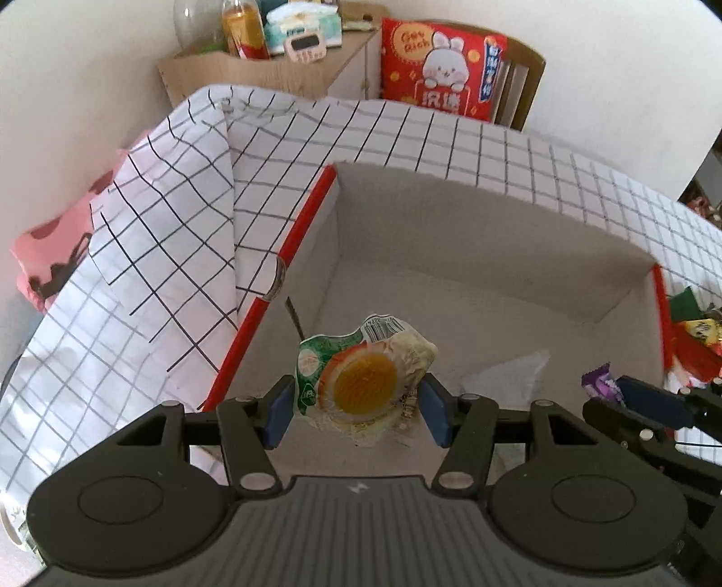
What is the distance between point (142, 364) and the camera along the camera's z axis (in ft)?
0.860

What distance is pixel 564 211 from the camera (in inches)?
13.83

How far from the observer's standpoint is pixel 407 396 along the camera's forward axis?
136mm

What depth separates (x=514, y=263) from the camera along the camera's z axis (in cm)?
25.6

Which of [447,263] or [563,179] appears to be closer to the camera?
[447,263]

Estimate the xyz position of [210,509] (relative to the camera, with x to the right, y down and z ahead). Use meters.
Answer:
(-0.027, 0.038, 0.049)

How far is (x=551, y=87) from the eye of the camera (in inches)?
30.70

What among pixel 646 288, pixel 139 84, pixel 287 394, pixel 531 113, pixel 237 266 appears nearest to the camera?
pixel 287 394

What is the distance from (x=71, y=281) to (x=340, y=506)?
0.386m

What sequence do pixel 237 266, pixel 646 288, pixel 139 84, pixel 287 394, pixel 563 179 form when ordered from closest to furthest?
pixel 287 394 < pixel 646 288 < pixel 237 266 < pixel 563 179 < pixel 139 84

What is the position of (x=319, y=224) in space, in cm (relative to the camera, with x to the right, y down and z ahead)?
(-2.6, -5.2, 22.7)

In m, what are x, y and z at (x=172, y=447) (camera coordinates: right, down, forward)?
(-0.043, 0.035, 0.066)

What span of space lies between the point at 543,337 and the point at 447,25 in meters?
0.916

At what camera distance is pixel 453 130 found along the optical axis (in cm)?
42.7

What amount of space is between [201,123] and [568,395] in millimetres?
531

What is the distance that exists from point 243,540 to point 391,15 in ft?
3.737

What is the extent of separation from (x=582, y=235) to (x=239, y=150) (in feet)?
1.329

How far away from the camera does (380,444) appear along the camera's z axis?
0.773ft

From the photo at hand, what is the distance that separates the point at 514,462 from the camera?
0.689ft

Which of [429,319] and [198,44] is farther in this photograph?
[198,44]

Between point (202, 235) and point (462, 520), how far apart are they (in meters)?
0.360

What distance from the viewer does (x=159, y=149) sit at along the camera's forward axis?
1.254 ft
